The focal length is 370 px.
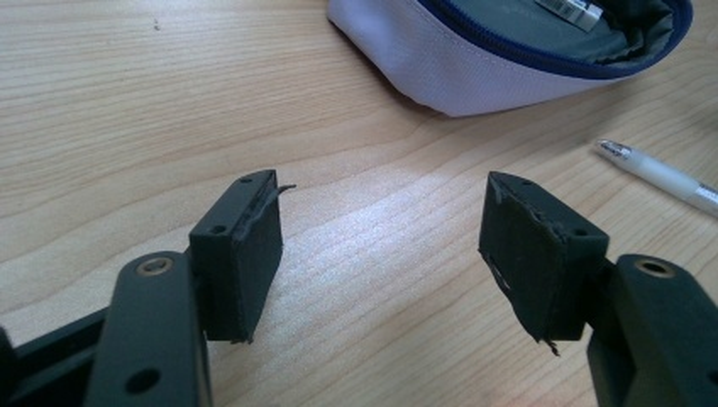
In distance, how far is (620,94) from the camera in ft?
0.769

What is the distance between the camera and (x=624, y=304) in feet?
0.209

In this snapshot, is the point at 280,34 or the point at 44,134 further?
the point at 280,34

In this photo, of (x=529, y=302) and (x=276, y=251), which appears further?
(x=276, y=251)

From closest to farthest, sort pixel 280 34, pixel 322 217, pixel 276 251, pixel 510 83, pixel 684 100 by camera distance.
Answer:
pixel 276 251 < pixel 322 217 < pixel 510 83 < pixel 280 34 < pixel 684 100

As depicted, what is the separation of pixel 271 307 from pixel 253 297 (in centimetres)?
3.2

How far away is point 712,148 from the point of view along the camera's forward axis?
232 mm

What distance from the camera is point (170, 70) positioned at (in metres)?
0.142

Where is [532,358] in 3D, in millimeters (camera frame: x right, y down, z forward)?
(58, 52, 123)

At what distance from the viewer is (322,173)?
138mm

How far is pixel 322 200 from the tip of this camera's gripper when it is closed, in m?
0.030

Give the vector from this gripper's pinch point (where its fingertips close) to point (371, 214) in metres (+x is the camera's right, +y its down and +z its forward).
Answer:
(0.000, 0.009, 0.027)

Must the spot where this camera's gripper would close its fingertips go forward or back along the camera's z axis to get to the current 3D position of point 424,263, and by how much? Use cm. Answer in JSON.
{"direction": "forward", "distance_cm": 2.2}

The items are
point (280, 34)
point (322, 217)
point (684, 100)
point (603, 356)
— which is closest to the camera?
point (603, 356)

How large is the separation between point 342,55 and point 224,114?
0.224 feet

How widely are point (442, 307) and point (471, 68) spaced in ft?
0.299

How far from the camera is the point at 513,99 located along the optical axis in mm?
161

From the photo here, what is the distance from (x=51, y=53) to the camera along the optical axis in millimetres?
131

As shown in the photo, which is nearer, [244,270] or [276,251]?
[244,270]

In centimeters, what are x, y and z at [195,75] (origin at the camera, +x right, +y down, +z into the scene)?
(-6.5, -5.1, 14.5)

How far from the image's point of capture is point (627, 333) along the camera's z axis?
0.061 metres

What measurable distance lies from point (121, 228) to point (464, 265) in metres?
0.113

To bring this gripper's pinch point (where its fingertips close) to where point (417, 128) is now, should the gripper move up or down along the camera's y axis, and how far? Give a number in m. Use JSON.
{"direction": "up", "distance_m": 0.029}

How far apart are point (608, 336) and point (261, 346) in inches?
3.25

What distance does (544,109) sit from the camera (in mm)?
201

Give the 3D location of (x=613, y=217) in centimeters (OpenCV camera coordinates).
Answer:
(11.9, 0.7, 17.1)
